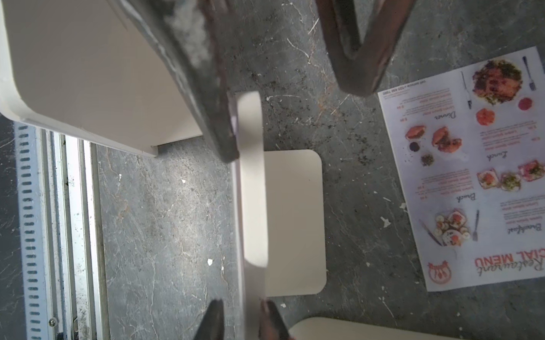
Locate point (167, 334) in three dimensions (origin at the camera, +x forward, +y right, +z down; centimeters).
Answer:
(31.7, -13.6, 19.6)

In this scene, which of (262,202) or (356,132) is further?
(356,132)

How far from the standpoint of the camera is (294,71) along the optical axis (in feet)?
0.962

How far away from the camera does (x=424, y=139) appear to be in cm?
27.9

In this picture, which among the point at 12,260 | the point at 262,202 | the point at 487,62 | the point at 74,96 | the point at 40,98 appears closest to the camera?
the point at 262,202

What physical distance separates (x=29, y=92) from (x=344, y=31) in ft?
0.463

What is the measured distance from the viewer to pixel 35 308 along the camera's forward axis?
1.113ft

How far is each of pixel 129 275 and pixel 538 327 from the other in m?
0.439

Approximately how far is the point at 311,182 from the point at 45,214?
37.3 cm

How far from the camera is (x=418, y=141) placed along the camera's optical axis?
280 millimetres

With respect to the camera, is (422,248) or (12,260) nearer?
(422,248)

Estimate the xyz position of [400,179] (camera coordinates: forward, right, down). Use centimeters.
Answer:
(28.2, 12.9, 0.9)

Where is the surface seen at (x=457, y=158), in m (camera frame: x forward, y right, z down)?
(0.277, 0.181, -0.011)

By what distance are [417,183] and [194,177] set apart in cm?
24.5

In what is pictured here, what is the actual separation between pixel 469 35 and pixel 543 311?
0.829 ft

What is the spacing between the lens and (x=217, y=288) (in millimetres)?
309

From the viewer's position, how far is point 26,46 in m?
0.110

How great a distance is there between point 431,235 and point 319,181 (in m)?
0.120

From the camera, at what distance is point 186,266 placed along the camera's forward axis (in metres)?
0.312

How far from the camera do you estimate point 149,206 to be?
316 millimetres

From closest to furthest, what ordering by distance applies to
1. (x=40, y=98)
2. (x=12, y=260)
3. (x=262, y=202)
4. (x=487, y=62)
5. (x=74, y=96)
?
(x=262, y=202), (x=40, y=98), (x=74, y=96), (x=487, y=62), (x=12, y=260)

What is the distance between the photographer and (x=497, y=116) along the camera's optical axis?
273mm

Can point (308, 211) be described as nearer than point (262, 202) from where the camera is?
No
